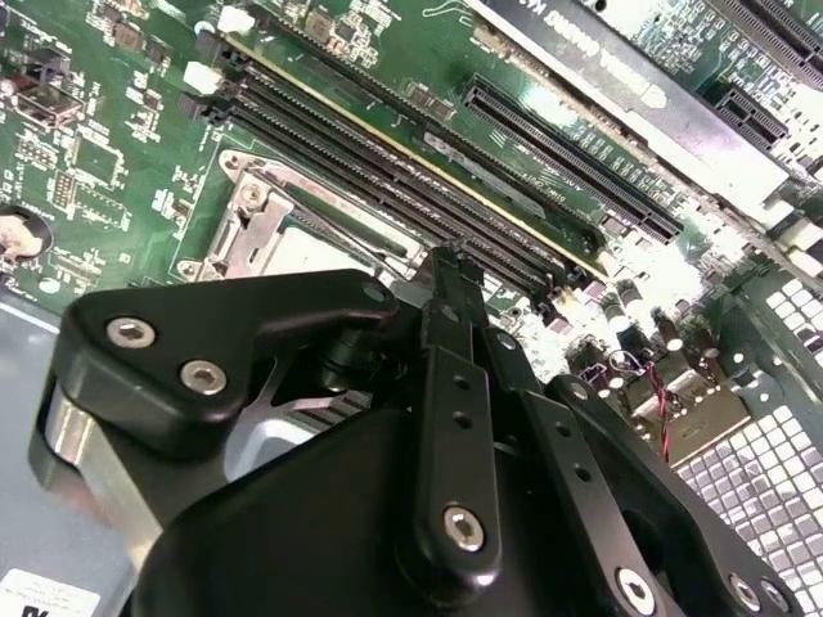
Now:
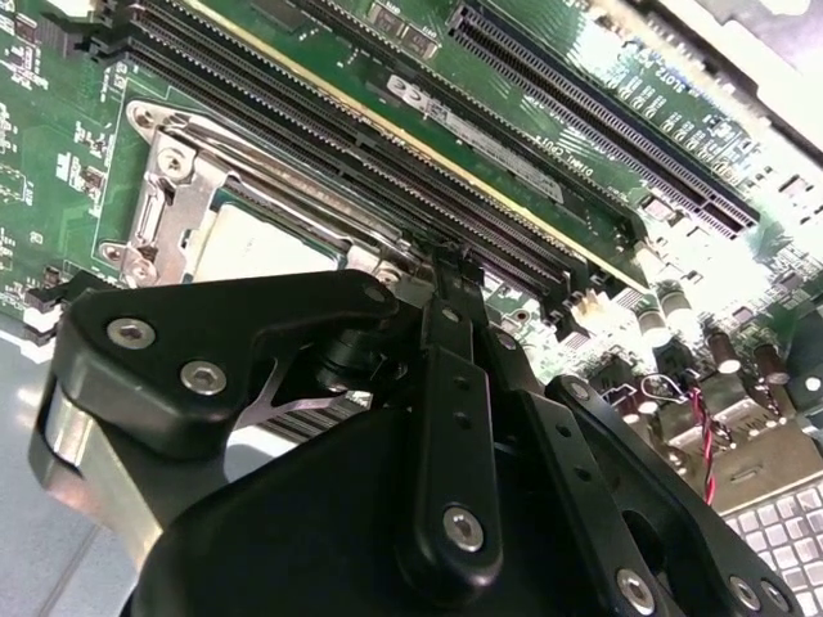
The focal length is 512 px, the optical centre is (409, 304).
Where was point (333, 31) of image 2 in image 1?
[383, 102]
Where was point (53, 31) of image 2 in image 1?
[188, 103]
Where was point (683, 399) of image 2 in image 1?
[642, 371]
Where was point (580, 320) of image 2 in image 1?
[561, 309]
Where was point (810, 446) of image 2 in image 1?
[738, 404]
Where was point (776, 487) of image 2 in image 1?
[714, 436]
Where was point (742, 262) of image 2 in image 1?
[677, 263]
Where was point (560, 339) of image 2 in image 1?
[545, 325]
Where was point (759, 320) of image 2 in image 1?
[694, 309]
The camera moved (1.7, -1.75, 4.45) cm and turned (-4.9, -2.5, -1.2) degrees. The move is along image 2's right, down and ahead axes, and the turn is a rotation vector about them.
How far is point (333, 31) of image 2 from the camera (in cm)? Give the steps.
In image 1: (383, 102)
Lens distortion: small
Without the rotation = (383, 102) rotated by (4.9, 2.5, 1.2) degrees = (410, 49)
Shift in x = 410 - 333 = 77 px
Pixels from centre = 410 - 409 = 1 px
Depth = (focal length * move right - pixels from centre * move ahead) / shift = (512 * 1.7 - 1 * 4.45) / 77 = (870.4 - 4.45) / 77 = 865.95 / 77 = 11.2 cm
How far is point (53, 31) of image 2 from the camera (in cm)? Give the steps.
In image 1: (188, 103)
Lens distortion: small
Without the rotation = (188, 103) rotated by (4.9, 2.5, 1.2) degrees = (211, 50)
Shift in x = 211 - 53 = 158 px
Pixels from centre = 211 - 409 = -198 px
Depth = (focal length * move right - pixels from centre * move ahead) / shift = (512 * 1.7 - (-198) * 4.45) / 158 = (870.4 - (-881.1)) / 158 = 1751.5 / 158 = 11.1 cm
